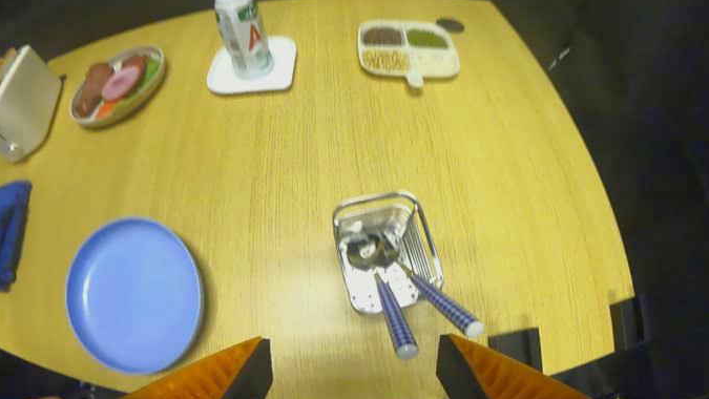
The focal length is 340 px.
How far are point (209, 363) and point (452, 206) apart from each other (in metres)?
0.335

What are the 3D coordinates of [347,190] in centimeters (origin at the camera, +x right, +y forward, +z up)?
(-0.9, 39.9, 1.2)

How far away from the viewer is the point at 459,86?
1.581ft

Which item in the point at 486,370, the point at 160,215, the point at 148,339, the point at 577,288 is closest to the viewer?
the point at 486,370

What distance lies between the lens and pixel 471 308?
333mm

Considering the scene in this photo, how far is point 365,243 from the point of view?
1.161 feet

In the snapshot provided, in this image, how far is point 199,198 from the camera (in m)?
0.394

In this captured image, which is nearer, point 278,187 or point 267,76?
point 278,187

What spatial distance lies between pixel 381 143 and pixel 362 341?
0.271 metres

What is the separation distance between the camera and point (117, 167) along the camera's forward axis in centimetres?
41.7

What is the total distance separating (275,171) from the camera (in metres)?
0.411

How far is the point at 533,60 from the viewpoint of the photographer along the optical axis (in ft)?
1.715

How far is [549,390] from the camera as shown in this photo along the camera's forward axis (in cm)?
8.0

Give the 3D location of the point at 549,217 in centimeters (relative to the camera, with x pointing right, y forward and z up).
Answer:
(24.4, 38.2, -2.4)

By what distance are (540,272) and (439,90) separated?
0.321 meters

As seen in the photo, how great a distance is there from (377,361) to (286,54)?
1.684ft

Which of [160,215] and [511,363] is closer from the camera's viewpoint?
[511,363]

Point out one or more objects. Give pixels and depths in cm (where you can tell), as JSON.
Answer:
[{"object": "wire cutlery holder", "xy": [351, 218]}, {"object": "table", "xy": [309, 138], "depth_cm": 43.5}, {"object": "plate", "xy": [134, 293], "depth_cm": 33.0}]
